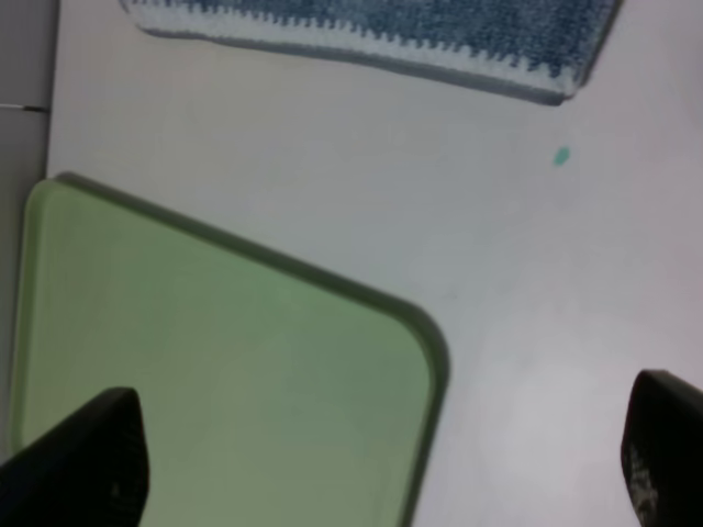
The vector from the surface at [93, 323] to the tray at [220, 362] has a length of 16 cm.
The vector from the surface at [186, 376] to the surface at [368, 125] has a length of 25 cm.
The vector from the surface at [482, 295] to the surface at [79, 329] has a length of 40 cm.
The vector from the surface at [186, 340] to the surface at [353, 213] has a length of 19 cm.
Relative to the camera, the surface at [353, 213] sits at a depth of 41 cm.
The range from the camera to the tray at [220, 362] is 49 cm.
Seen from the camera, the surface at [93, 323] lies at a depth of 58 cm.
